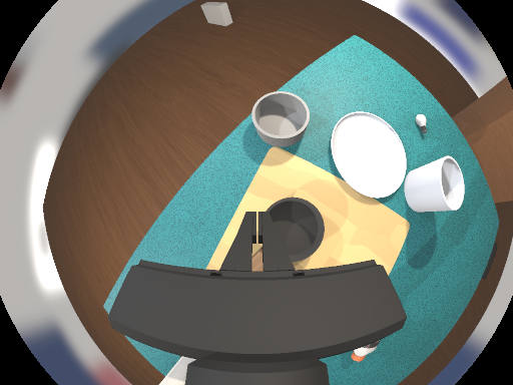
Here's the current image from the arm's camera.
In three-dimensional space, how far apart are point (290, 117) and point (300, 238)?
210 mm
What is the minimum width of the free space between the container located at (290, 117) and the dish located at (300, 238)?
88 mm
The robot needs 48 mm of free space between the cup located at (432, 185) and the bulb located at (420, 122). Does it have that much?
Yes
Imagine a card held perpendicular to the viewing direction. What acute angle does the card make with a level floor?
11°
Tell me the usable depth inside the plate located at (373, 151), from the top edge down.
9 mm
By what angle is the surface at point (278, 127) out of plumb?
90°
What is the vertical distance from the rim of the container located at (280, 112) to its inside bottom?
36 mm
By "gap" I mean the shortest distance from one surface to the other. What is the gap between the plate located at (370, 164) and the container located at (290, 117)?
46 mm
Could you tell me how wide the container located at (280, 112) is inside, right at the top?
84 mm
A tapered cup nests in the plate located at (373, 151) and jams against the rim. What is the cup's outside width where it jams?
161 mm
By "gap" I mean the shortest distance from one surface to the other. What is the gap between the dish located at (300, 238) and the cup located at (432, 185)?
189 mm
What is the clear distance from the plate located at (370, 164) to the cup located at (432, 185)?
12 mm
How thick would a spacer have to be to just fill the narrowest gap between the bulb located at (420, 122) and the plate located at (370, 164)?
89 mm
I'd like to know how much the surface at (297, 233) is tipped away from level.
0°
